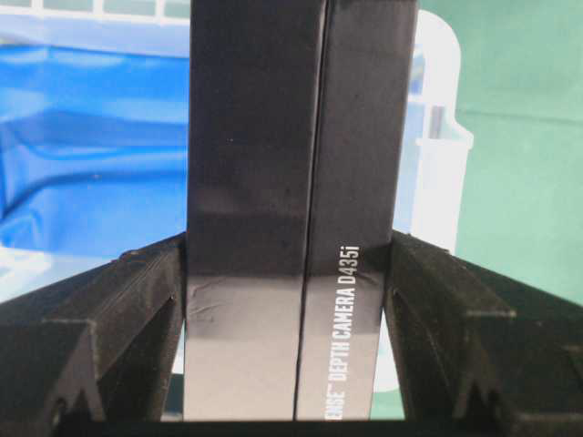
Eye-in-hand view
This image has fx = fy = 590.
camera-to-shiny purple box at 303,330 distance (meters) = no shiny purple box in view
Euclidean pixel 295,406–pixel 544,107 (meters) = 0.361
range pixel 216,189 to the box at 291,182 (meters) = 0.018
